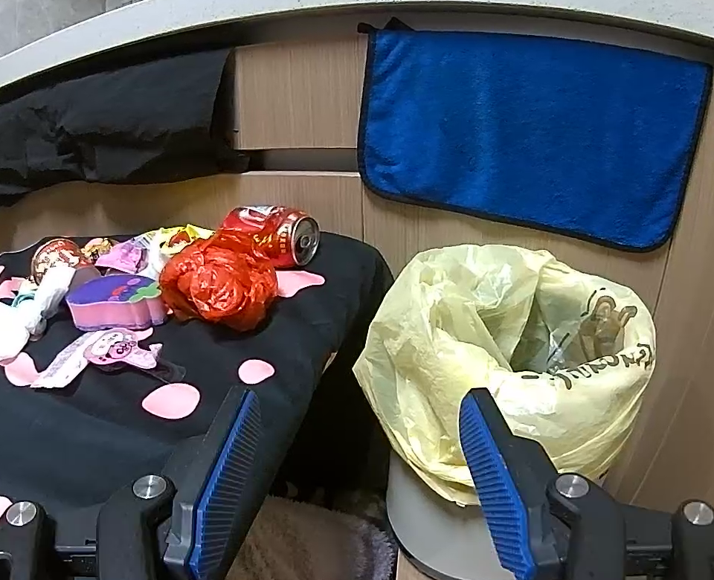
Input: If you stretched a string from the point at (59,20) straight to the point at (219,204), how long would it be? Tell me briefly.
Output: 93.6 cm
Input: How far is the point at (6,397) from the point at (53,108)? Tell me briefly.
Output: Around 46.3 cm, point to point.
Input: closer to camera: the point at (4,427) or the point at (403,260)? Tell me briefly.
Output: The point at (4,427) is in front.
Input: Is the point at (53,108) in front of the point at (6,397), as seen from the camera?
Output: No
